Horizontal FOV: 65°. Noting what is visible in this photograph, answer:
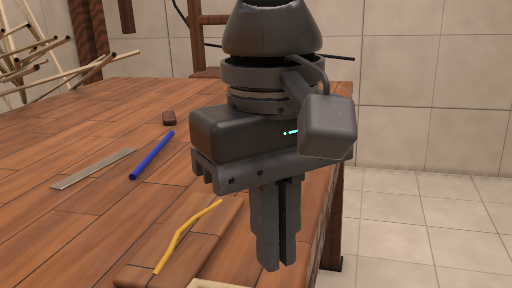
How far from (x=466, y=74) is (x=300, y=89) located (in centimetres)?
227.2

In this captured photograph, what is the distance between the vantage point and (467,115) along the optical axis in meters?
2.24

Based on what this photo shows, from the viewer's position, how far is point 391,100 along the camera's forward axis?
2322 mm

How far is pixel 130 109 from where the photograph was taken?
1.18 metres

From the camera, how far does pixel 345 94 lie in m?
1.25

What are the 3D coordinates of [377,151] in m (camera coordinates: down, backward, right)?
(0.046, -2.451, 0.744)

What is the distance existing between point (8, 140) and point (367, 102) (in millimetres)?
1897

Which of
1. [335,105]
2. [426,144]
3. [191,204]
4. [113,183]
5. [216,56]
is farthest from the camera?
[216,56]

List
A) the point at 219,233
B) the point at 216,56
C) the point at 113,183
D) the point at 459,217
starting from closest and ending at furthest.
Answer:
the point at 219,233, the point at 113,183, the point at 459,217, the point at 216,56

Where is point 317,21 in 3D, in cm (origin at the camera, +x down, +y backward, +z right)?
(-69.8, -228.1, 35.0)

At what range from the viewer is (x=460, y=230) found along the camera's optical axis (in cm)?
182.4

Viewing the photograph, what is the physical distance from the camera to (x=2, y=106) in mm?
2253

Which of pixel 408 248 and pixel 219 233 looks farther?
pixel 408 248

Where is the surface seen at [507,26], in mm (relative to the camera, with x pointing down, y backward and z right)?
(-598, -2039, 1280)

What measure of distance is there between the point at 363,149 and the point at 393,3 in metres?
0.85

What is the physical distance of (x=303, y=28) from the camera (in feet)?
0.75

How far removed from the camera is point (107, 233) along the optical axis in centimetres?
55.9

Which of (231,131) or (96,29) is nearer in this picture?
(231,131)

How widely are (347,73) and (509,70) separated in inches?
32.76

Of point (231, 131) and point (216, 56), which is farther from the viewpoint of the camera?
point (216, 56)

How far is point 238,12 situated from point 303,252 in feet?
1.16

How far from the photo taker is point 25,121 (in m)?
1.10

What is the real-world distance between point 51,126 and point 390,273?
1.30m
